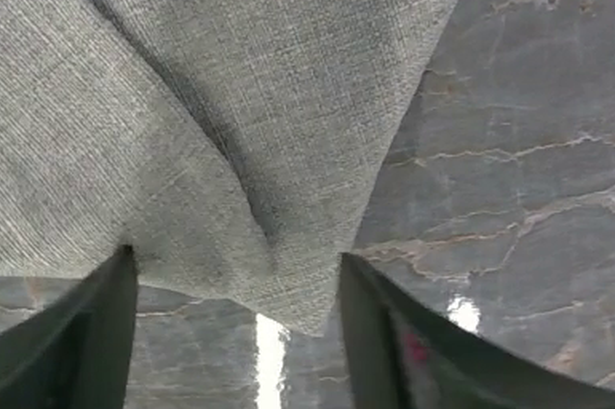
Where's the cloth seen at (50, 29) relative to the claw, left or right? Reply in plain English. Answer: The cloth lies to the gripper's left.
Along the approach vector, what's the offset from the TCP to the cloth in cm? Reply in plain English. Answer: The forward distance from the fingertips along the gripper's pointing direction to the cloth is 3.9 centimeters.
